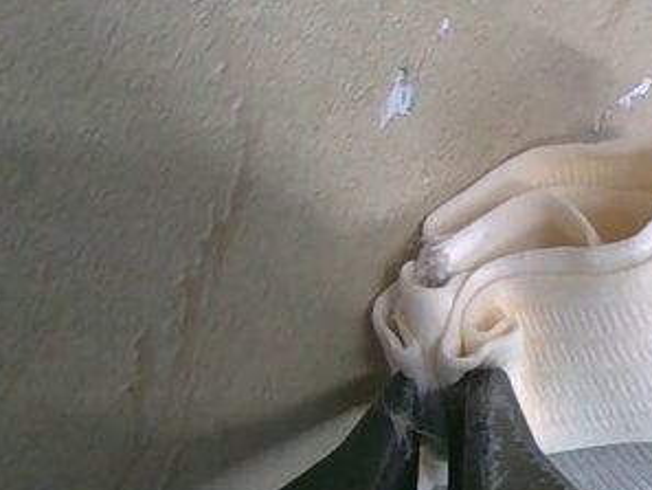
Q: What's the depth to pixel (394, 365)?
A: Approximately 15.0cm.
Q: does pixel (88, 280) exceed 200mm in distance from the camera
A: No.
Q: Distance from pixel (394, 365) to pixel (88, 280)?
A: Approximately 5.1cm.
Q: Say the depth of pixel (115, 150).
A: Approximately 11.6cm.
